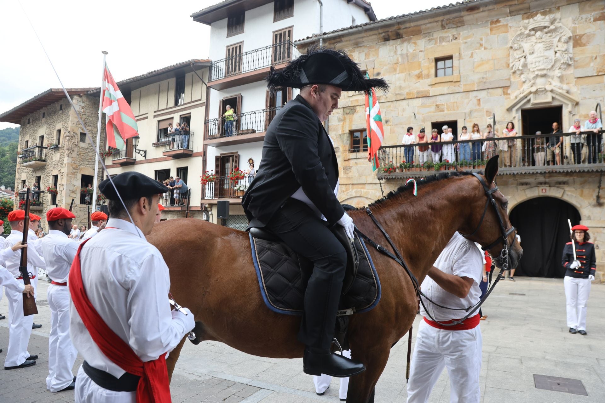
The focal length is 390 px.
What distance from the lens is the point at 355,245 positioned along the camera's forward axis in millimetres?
2658

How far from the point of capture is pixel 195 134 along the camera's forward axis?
2511 centimetres

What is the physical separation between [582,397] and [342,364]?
11.5 ft

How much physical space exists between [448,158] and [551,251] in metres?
5.77

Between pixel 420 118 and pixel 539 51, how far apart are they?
4.95m

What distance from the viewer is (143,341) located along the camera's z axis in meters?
1.58

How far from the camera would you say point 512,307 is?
9773 mm

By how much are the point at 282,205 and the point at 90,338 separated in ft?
4.23

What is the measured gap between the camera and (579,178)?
1429cm

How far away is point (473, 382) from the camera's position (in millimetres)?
2980

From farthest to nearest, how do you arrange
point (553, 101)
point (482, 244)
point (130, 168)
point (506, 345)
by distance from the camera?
point (130, 168) → point (553, 101) → point (506, 345) → point (482, 244)

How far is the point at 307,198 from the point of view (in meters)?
2.58

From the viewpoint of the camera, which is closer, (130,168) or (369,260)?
(369,260)

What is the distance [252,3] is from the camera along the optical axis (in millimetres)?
22641

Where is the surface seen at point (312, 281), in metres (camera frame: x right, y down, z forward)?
(0.06, 0.49, 2.38)

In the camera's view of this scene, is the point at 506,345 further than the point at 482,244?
Yes

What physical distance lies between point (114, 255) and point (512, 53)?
1774 cm

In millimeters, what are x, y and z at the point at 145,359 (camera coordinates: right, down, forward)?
(-668, 672, 1668)

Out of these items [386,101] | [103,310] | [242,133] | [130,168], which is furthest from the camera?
[130,168]

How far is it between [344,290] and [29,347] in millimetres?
6030

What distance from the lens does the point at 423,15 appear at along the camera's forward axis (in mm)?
16672

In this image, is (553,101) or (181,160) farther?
(181,160)

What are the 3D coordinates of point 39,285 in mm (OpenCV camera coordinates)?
(-9316, 2964, 13891)
